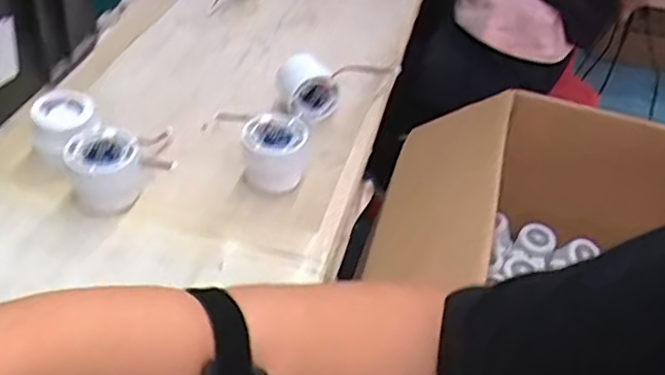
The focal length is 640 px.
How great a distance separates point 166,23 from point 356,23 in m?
0.23

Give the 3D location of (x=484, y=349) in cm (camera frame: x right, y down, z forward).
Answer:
(8.2, 8.7, 34.6)

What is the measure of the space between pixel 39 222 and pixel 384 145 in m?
0.99

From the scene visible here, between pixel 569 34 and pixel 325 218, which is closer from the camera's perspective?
pixel 325 218

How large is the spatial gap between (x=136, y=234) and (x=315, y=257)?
141 millimetres

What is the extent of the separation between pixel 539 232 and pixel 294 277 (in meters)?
0.67

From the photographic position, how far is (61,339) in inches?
10.65

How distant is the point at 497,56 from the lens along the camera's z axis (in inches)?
44.18

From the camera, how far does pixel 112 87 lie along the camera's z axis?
64.7 cm

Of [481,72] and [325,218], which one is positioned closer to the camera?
[325,218]

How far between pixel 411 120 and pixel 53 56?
860 mm

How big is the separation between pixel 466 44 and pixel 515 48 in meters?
0.09

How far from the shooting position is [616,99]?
8.636ft

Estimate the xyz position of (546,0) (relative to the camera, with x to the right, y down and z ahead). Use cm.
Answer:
(35.9, -31.4, 108.1)

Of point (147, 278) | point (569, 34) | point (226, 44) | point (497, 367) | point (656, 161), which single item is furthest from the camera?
point (569, 34)

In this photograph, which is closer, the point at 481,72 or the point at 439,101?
the point at 481,72

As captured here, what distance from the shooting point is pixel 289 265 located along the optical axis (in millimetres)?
496

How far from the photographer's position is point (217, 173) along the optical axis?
56.1cm

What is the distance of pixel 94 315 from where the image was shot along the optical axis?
0.29 meters

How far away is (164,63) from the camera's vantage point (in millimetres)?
672

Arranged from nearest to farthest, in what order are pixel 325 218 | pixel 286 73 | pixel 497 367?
pixel 497 367 → pixel 325 218 → pixel 286 73

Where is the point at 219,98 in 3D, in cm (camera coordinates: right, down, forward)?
(-11.3, -8.9, 64.6)

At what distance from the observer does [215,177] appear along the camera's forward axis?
0.56 metres
